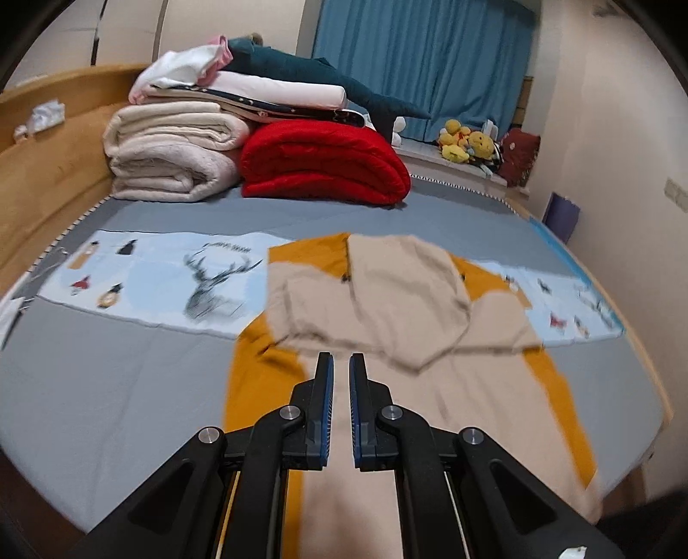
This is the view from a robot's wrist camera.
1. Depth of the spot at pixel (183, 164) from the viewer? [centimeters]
Close to 65.8 centimetres.
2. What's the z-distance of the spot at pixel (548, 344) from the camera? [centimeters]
Close to 48.0 centimetres.
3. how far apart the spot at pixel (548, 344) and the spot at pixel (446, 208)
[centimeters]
Best guess: 69.8 centimetres.
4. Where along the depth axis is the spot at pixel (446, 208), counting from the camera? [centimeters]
Depth: 99.3 centimetres.
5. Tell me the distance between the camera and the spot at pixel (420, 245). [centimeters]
Roughly 58.1 centimetres.
